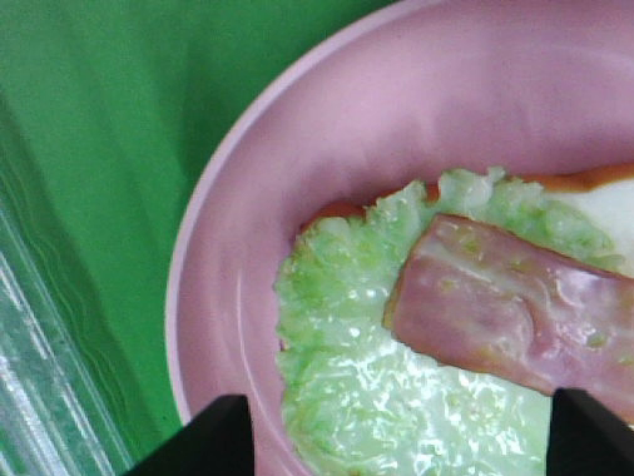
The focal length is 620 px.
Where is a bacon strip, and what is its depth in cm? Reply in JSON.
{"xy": [483, 301], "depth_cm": 18.0}
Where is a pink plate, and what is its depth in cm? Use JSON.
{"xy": [430, 87], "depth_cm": 17.9}
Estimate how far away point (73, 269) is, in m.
0.204
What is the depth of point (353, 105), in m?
0.177
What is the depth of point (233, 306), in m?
0.195
